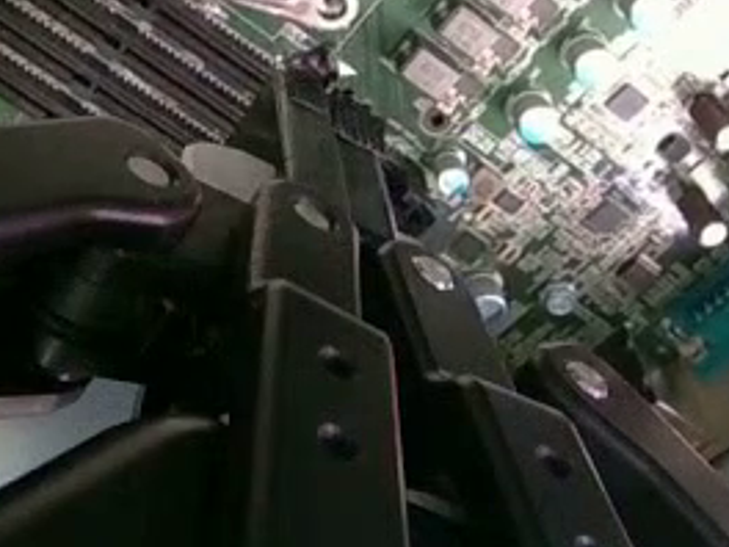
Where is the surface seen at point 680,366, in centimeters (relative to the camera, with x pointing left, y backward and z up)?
(-6.9, -25.3, -2.0)

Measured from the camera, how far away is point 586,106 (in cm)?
22.1

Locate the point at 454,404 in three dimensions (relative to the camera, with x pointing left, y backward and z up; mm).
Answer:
(-8, -105, -12)

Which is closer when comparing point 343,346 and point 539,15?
point 343,346

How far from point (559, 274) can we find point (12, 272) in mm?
165

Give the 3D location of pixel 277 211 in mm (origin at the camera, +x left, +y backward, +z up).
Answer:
(10, -119, 7)

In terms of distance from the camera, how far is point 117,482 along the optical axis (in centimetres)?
8.0

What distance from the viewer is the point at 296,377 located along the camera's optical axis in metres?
0.090

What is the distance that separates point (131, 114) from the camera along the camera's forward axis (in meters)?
0.212

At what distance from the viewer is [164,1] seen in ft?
0.655

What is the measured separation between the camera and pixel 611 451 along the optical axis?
11.4 cm

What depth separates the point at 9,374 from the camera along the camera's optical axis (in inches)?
4.07

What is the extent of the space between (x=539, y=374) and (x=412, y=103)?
105 mm

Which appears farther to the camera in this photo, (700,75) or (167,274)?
(700,75)

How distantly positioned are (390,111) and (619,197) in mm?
52

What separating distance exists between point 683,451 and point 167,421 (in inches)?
2.26

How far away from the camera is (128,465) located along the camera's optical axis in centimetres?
8.2

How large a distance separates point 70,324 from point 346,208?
4.0cm

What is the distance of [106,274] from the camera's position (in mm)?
104
